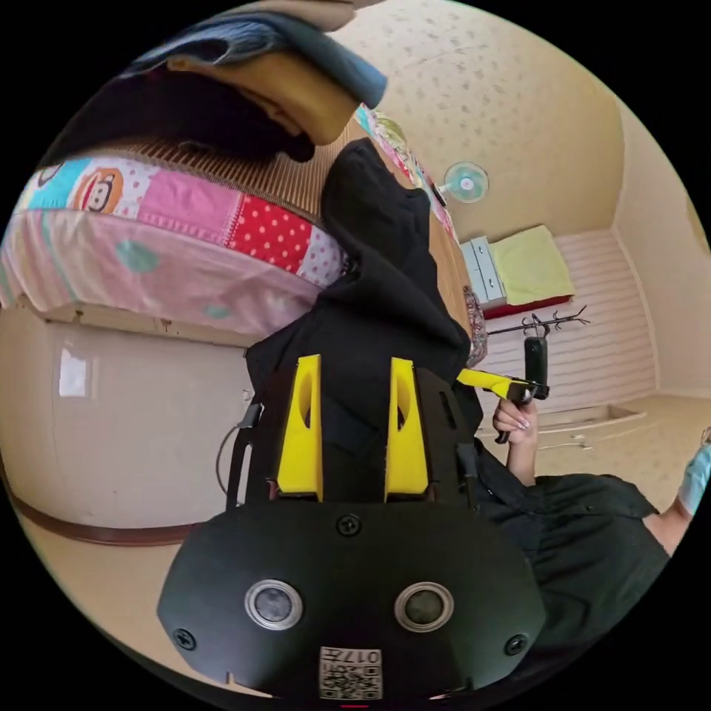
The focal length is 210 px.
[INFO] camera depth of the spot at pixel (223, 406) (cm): 70.3
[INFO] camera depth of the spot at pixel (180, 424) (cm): 56.6
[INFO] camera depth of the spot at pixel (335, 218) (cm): 29.7
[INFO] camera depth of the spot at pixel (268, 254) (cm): 25.7
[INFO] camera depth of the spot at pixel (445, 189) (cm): 131.7
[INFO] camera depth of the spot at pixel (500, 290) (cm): 201.2
